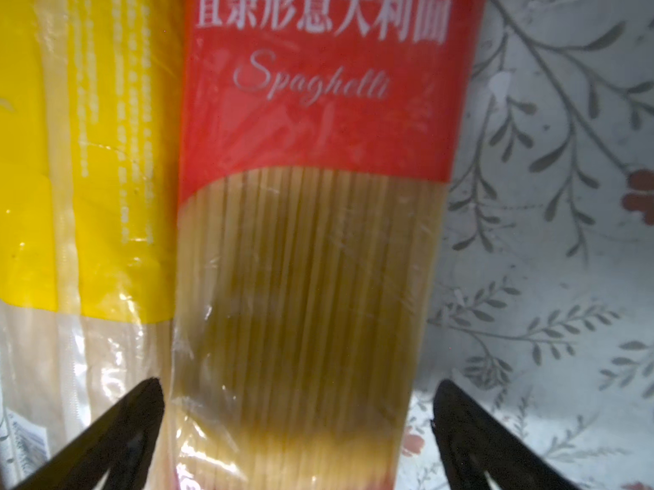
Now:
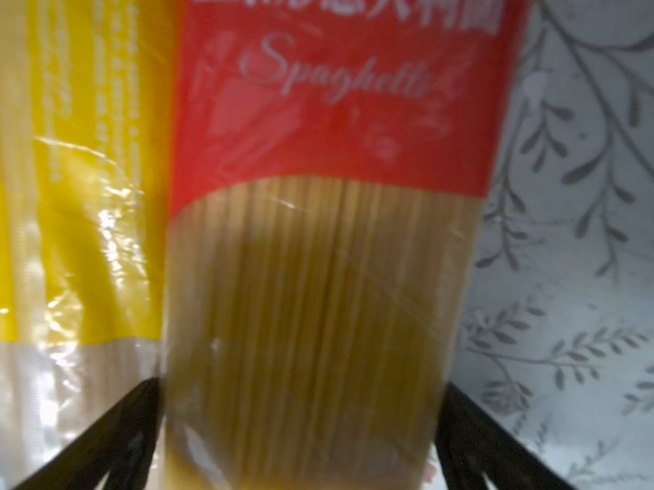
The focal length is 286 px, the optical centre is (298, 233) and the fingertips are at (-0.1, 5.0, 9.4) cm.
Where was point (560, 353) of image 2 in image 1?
[536, 330]
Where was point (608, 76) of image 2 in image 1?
[567, 73]
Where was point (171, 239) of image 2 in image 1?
[180, 224]
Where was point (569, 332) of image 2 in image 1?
[544, 310]
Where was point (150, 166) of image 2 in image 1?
[160, 161]
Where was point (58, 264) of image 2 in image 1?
[87, 246]
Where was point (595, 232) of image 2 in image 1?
[563, 215]
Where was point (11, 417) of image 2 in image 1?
[52, 375]
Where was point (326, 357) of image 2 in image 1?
[310, 322]
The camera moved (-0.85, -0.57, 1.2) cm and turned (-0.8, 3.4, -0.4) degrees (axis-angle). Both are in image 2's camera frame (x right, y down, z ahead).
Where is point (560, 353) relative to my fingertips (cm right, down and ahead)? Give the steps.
Match in image 1: (536, 330)
Lens distortion: small
Corrected for the turn = (536, 330) rotated by (0.8, -3.4, 0.4) degrees = (507, 323)
Disparity in x = 507 - 560 = -53 px
Pixels from centre = 507 - 298 = 209 px
Depth = (focal length × move right - pixels from centre × move ahead) / disparity = (286 × (-0.85) - 209 × 1.2) / (-53) = (-243.1 - 250.8) / (-53) = -493.9 / (-53) = 9.3 cm
Right of the camera ≈ 8.6 cm
Down from the camera ≈ 3.7 cm
From the fingertips = (right, down, depth) - fingertips = (8.6, 3.7, 9.3) - (-0.1, 5.0, 9.4) = (8.7, -1.3, -0.1) cm
Between the fingers? no
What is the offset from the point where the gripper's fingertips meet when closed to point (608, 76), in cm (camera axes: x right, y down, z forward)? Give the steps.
Match in image 1: (567, 73)
Lens distortion: small
Corrected for the turn = (567, 73) rotated by (0.8, -3.4, 0.4) degrees = (540, 78)
Disparity in x = 540 - 608 = -68 px
Pixels from centre = 540 - 298 = 242 px
Depth = (focal length × move right - pixels from centre × move ahead) / disparity = (286 × (-0.85) - 242 × 1.2) / (-68) = (-243.1 - 290.4) / (-68) = -533.5 / (-68) = 7.8 cm
Right of the camera ≈ 8.5 cm
Down from the camera ≈ -4.1 cm
From the fingertips = (right, down, depth) - fingertips = (8.5, -4.1, 7.8) - (-0.1, 5.0, 9.4) = (8.6, -9.1, -1.6) cm
Between the fingers? no
